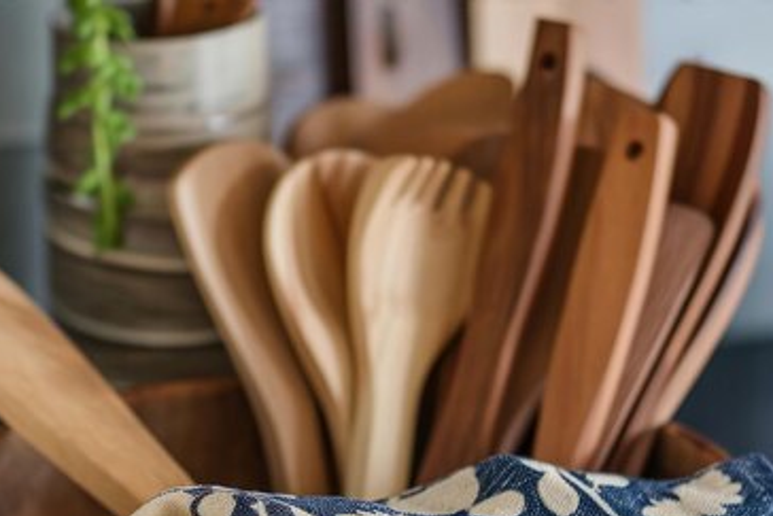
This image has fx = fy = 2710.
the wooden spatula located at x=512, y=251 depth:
105.1cm
